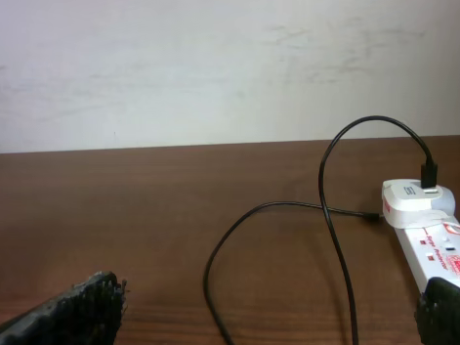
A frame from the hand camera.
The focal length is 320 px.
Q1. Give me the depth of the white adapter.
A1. ~11.9 in

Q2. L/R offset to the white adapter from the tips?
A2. right: 6.3 in

